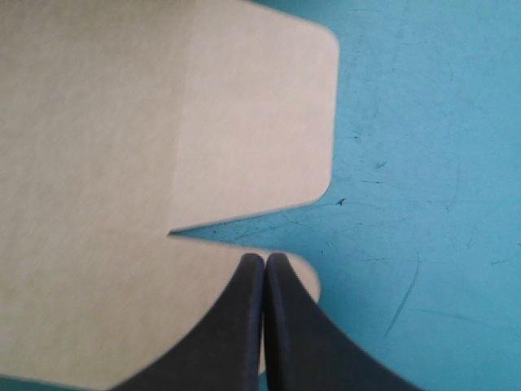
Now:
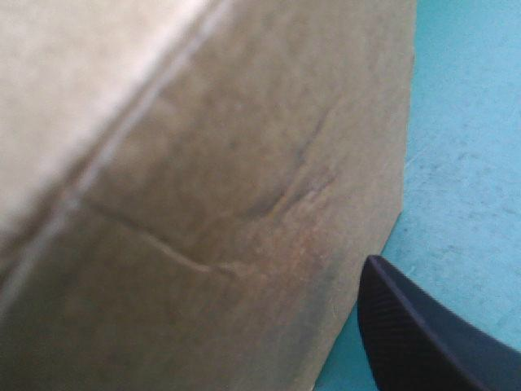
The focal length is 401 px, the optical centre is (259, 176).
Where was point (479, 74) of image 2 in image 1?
out of view
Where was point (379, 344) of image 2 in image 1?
on the gripper
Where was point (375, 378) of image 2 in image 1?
on the gripper
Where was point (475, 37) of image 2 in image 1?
out of view
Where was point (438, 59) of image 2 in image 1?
out of view
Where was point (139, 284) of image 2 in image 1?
on the gripper
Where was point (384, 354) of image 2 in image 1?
on the gripper
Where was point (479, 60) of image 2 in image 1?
out of view
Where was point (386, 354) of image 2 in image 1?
on the gripper
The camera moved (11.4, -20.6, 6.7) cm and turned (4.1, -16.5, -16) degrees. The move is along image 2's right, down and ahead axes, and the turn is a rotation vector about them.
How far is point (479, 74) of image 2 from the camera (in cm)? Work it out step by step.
Same point in image 1: out of view, so can't triangulate
Depth by eye ≈ 21.7 cm
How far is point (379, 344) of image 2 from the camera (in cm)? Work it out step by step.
Same point in image 1: it moves with the camera, so can't triangulate
Depth by eye ≈ 10.3 cm
